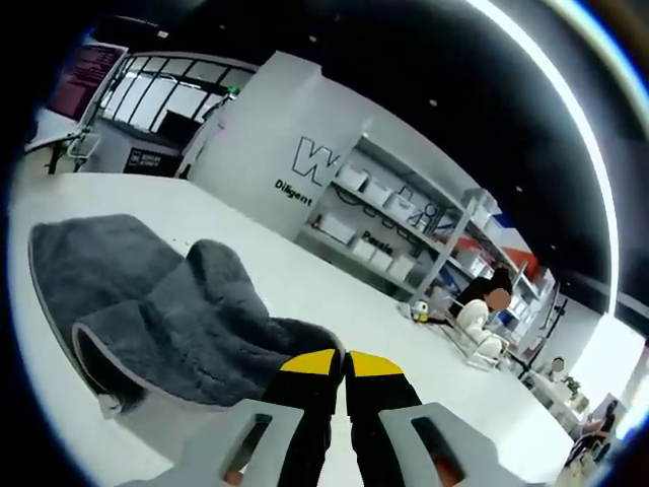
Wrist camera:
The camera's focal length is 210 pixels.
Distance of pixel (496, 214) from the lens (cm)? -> 293.2 cm.
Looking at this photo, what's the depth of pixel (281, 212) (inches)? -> 102.2 in.
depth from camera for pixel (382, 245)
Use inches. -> 110.7 in.
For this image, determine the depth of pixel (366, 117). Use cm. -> 240.4 cm.
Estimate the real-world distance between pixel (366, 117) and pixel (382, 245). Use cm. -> 174.8 cm.
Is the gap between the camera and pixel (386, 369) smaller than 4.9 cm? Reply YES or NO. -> NO.
